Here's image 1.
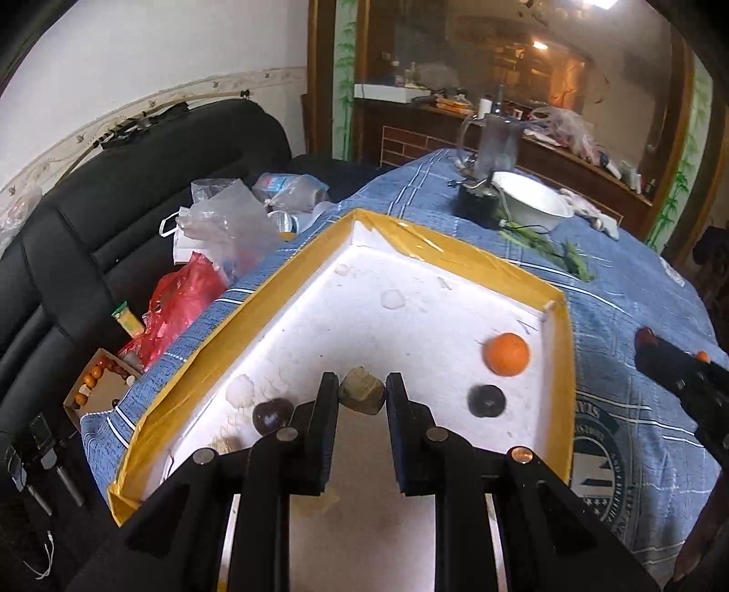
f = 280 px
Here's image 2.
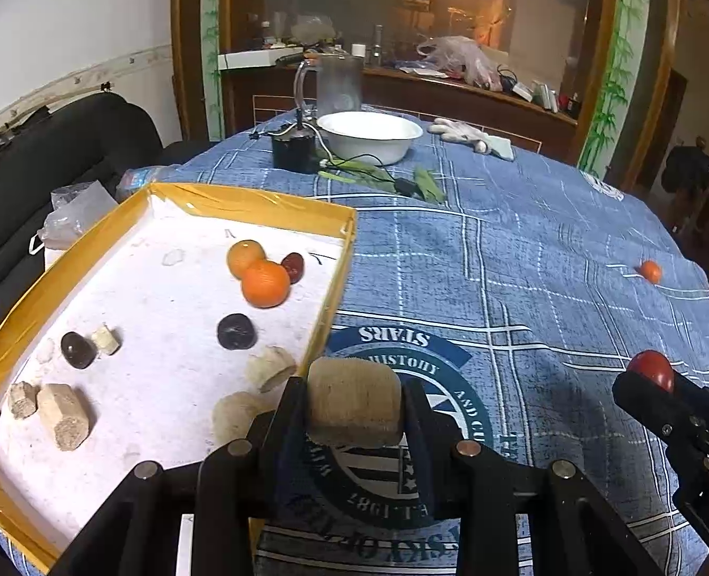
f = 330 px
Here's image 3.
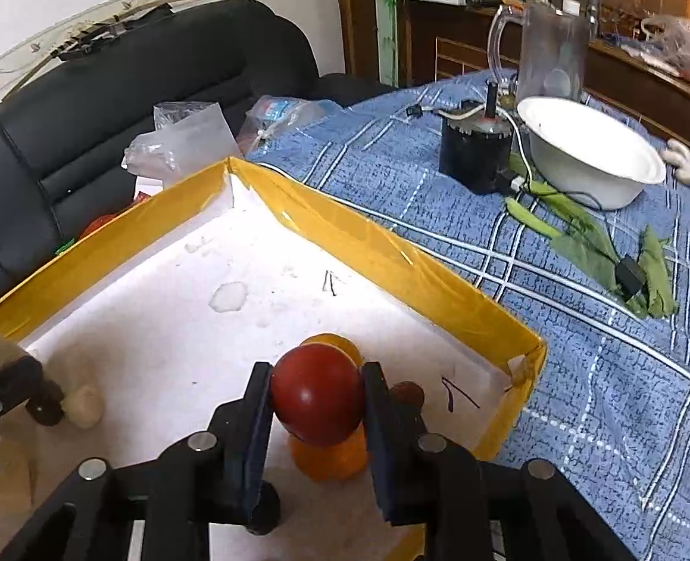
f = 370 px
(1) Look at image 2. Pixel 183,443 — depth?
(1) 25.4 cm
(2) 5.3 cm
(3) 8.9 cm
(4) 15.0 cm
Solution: 4
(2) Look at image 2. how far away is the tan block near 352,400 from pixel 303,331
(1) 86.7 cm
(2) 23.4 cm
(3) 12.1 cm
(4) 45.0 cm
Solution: 3
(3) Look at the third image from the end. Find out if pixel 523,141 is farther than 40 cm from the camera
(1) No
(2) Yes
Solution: 2
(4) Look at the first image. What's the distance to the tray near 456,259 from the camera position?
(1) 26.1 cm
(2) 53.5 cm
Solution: 1
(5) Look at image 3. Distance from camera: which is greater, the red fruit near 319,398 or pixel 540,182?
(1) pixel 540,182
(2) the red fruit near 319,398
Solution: 1
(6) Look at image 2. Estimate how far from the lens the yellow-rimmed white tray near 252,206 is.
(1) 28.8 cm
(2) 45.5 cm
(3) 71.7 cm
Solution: 1
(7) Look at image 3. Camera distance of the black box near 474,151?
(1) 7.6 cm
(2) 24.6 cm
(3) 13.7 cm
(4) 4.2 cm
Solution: 2
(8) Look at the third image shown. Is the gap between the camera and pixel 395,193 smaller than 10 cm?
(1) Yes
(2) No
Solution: 2
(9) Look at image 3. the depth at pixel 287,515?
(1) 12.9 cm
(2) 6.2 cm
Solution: 1
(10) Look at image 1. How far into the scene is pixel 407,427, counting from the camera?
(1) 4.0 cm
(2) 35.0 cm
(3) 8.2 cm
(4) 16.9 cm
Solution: 3
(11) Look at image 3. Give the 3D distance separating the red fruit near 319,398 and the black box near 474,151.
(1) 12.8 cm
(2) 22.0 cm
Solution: 2
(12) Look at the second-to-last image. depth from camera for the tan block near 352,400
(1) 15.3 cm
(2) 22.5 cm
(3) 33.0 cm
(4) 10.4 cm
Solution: 4
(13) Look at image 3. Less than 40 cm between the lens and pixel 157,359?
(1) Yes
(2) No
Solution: 1
